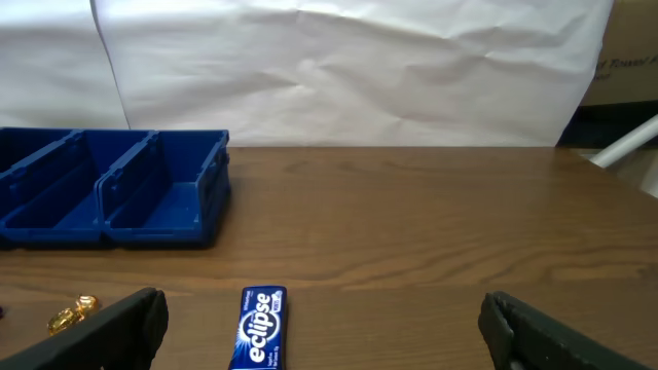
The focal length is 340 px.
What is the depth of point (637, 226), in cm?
43.5
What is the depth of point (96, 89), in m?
0.536
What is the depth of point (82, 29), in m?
0.490
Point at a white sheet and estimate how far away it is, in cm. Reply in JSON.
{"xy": [339, 72], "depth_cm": 55.2}
